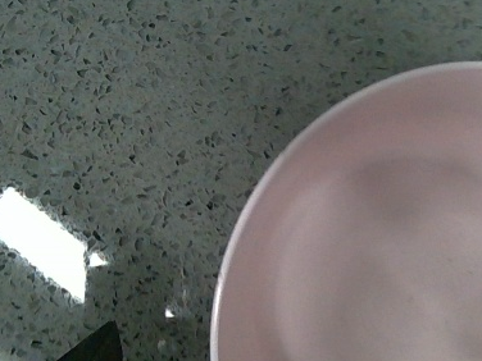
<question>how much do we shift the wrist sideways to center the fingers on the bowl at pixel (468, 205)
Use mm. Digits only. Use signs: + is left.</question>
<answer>-48</answer>
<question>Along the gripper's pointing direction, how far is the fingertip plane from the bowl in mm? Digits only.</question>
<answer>59</answer>
